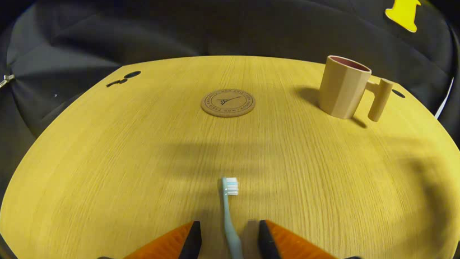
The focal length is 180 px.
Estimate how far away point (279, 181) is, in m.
0.18
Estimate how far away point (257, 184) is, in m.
0.18
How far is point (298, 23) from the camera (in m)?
0.36
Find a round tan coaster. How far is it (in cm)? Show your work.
Pixel: (228, 101)
Edge pixels: (201, 103), (254, 103)
Size in pixels = 254 - 201 = 53 px
Real size ≈ 8.9 cm
Distance = focal length × real size / size in pixels = 180 × 8.9 / 53 = 30.2 cm
